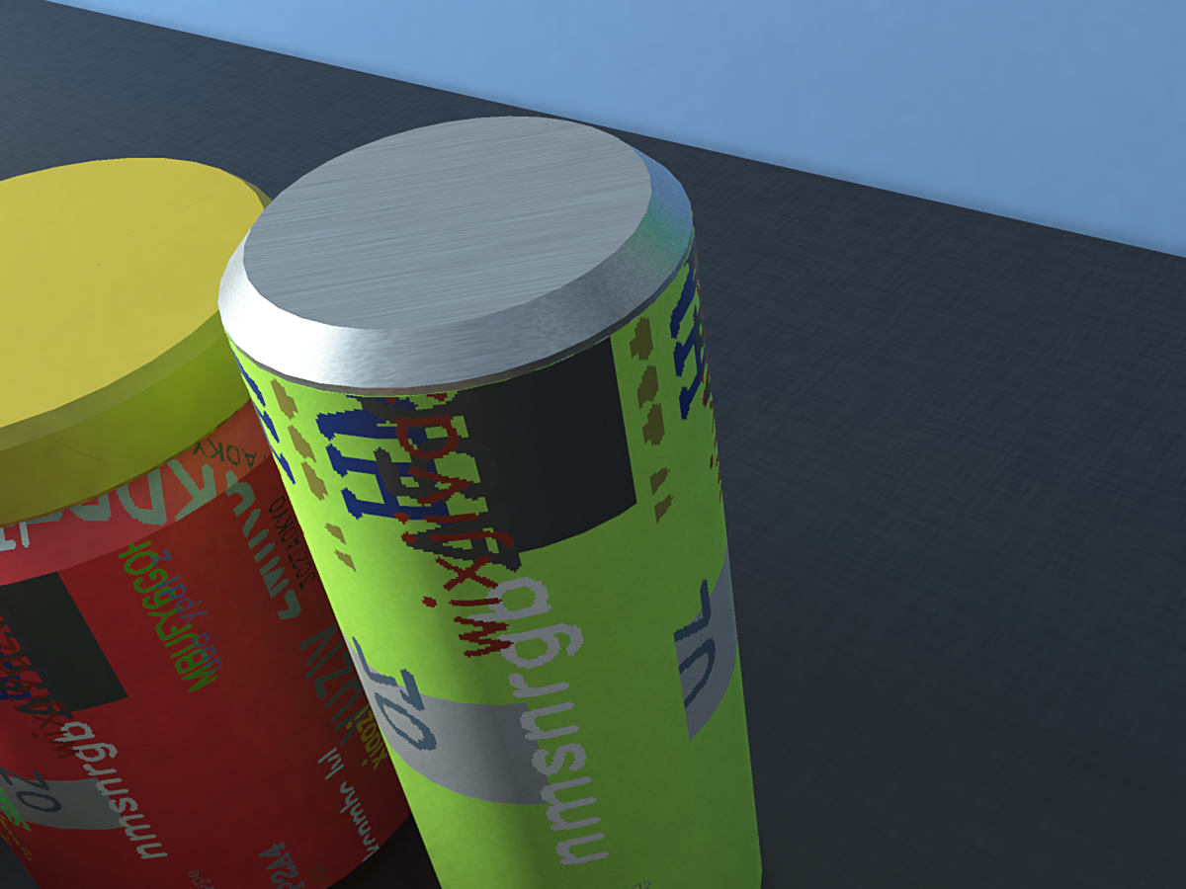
Tell me which of the spot at 475,707 and the spot at 486,390 sits nearer to the lens.
1. the spot at 475,707
2. the spot at 486,390
=> 2
Tell me which of the spot at 380,753 and the can @ 513,494 sits nearer to the lens.
1. the can @ 513,494
2. the spot at 380,753
=> 1
Tell me which of the spot at 573,119 and the spot at 1049,691 sits nearer to the lens.
1. the spot at 573,119
2. the spot at 1049,691
=> 2
Give the depth of the spot at 379,240 relative to the camera.
1. 283 millimetres
2. 138 millimetres
=> 2
Tell me how far into the scene the spot at 476,470 sits, measured from the camera.
1. 286 millimetres
2. 193 millimetres
3. 130 millimetres
=> 3
How far is the spot at 475,707 from the spot at 380,753?
1. 76 millimetres
2. 163 millimetres
=> 1
Estimate the true distance between the can @ 513,494 and the spot at 379,240.
1. 31 millimetres
2. 67 millimetres
=> 1
